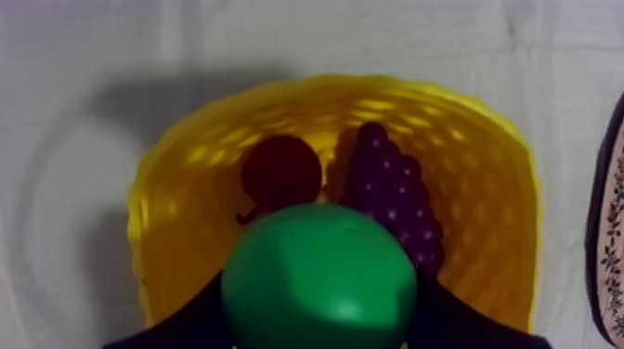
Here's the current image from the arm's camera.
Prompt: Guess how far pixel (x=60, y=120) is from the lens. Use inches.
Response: It's roughly 10.4 in from the lens.

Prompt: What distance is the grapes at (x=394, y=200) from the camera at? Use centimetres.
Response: Roughly 21.7 cm.

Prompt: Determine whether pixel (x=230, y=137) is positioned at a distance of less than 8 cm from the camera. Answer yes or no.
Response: no

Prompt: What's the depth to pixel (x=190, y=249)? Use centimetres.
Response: 20.6 cm.

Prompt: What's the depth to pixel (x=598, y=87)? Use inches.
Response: Roughly 9.7 in from the viewpoint.

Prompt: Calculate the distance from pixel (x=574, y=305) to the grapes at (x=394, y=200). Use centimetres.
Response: The distance is about 24.3 cm.

